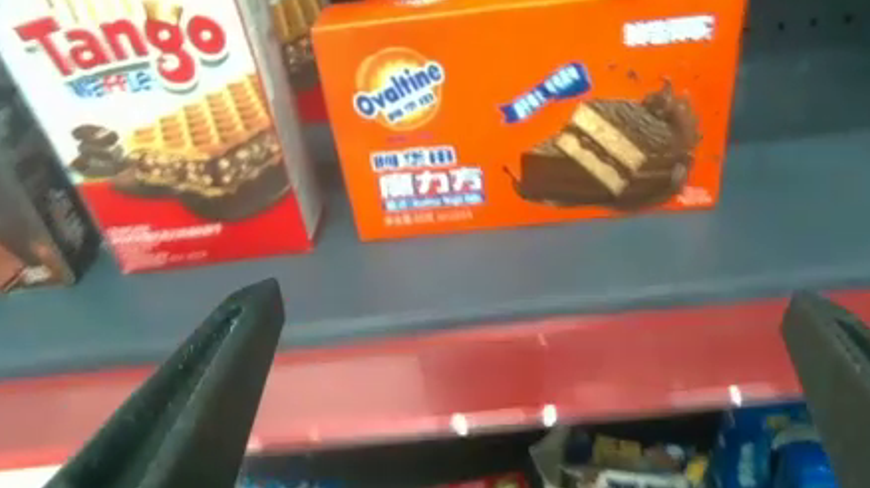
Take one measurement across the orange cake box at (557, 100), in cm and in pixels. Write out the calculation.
Physical size ≈ 17.3 cm
Edges: (332, 123), (731, 83)
Size in the image = sqrt((731 - 332)^2 + (123 - 83)^2) = 401 px
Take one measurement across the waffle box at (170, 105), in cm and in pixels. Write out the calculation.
Physical size ≈ 10.6 cm
Edges: (50, 136), (286, 76)
Size in the image = sqrt((286 - 50)^2 + (136 - 76)^2) = 244 px
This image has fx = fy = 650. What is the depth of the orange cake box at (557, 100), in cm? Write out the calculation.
Distance from the camera = focal length * physical size / size in the image = 650 * 17.3 / 401 = 28.0 cm
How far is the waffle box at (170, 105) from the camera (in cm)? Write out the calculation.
Distance from the camera = focal length * physical size / size in the image = 650 * 10.6 / 244 = 28.2 cm
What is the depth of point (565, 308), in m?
0.271
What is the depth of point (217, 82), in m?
0.267
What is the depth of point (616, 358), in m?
0.266
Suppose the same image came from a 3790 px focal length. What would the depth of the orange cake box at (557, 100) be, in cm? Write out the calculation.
Distance from the camera = focal length * physical size / size in the image = 3790 * 17.3 / 401 = 163.5 cm
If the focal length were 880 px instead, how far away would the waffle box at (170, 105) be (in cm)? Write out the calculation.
Distance from the camera = focal length * physical size / size in the image = 880 * 10.6 / 244 = 38.2 cm
